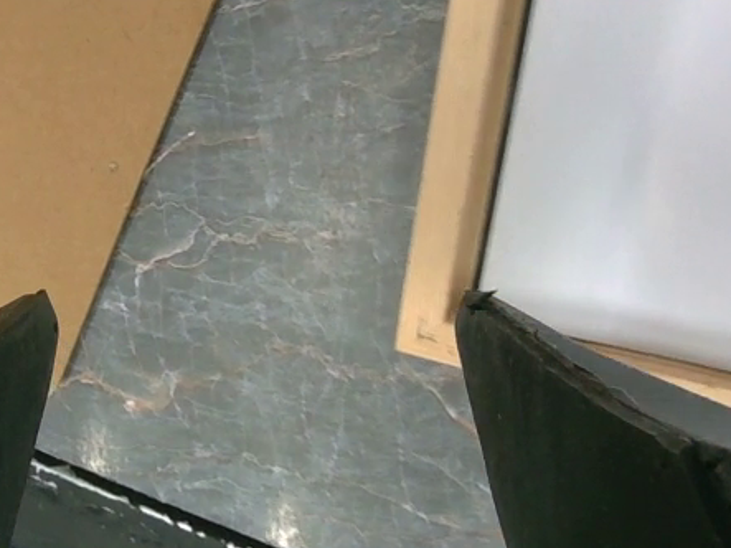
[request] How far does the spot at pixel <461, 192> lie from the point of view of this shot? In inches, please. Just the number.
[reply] 9.2
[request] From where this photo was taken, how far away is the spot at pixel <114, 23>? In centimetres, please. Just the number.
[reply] 26.6
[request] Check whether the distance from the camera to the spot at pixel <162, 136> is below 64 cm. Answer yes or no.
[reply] Yes.
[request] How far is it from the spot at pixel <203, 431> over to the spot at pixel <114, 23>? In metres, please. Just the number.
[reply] 0.174
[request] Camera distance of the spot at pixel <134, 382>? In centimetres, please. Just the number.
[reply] 31.0
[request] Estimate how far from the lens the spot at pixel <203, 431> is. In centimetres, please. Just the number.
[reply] 30.6
